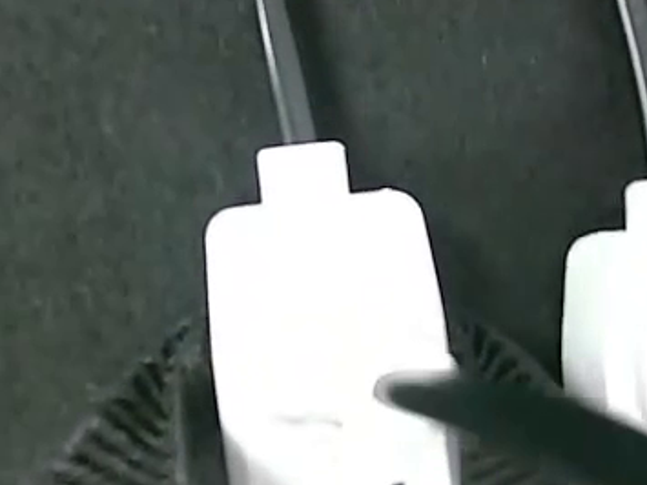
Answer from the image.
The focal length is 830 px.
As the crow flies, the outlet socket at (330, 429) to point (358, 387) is 0.6 cm.
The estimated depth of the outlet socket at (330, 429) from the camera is 9.9 cm.
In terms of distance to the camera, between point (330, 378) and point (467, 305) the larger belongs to point (467, 305).
